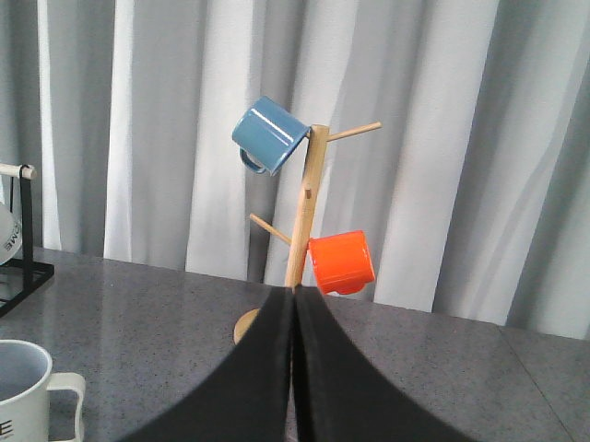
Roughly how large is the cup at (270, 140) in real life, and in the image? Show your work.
Physical size ≈ 6.8 cm
Opposite edges: (241, 118), (289, 155)
Size in pixels = √((289 - 241)² + (155 - 118)²) = 61 px
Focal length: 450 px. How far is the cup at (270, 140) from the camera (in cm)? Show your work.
Distance = focal length · physical size / size in pixels = 450 · 6.8 / 61 = 50.2 cm
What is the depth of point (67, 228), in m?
0.74
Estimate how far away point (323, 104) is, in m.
0.67
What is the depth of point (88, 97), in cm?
69.5
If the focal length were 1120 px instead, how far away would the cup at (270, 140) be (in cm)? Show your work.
Distance = focal length · physical size / size in pixels = 1120 · 6.8 / 61 = 124.9 cm
